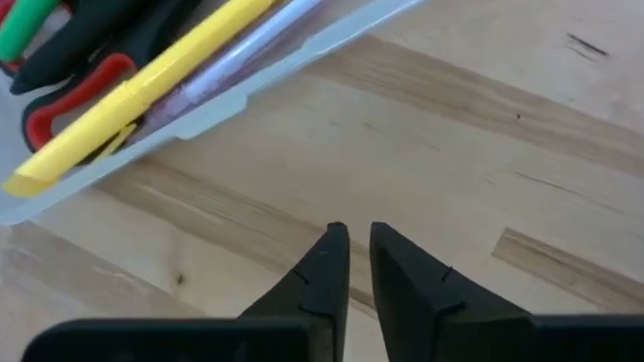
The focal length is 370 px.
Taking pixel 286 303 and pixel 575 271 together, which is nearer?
pixel 286 303

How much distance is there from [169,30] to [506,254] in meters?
0.15

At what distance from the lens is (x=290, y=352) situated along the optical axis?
0.04m

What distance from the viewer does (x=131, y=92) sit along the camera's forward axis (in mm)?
128

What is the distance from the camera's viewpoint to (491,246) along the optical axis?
0.423ft

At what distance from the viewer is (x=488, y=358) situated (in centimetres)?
4.6

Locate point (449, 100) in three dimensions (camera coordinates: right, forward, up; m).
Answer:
(0.043, 0.124, 0.027)

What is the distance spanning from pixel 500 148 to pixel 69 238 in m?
0.19

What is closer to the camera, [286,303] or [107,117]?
[286,303]

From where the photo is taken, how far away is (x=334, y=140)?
13.6 centimetres

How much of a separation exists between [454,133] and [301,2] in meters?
0.07

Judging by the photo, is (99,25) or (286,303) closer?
(286,303)

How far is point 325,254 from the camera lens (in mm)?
84

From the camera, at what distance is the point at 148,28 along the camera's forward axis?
0.14m

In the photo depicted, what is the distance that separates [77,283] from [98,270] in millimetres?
15

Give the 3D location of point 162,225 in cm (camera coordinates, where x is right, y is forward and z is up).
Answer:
(-6.8, 16.1, -1.9)

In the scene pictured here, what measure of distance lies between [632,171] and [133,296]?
202 millimetres

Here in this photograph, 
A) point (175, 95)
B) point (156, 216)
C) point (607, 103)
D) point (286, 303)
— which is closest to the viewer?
point (286, 303)

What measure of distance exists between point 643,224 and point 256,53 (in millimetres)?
143

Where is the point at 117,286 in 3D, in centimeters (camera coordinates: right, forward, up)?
(-9.5, 17.3, -4.9)

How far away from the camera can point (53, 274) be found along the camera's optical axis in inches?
7.13

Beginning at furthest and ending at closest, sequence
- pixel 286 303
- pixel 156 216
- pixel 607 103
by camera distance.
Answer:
pixel 156 216
pixel 607 103
pixel 286 303

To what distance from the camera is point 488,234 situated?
12.8 centimetres
